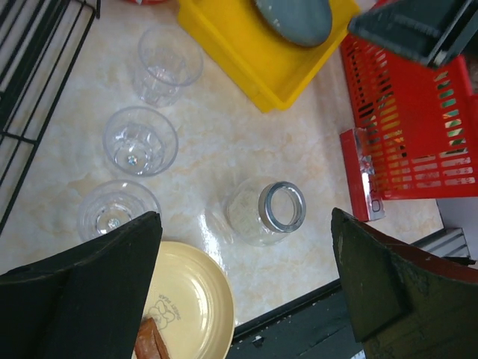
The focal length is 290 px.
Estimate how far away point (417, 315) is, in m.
0.073
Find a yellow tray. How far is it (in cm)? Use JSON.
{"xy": [272, 69], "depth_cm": 56.4}
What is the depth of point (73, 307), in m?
0.075
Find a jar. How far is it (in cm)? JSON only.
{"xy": [266, 207], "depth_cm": 37.3}
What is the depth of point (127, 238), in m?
0.108
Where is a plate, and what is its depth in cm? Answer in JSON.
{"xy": [190, 303], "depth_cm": 40.3}
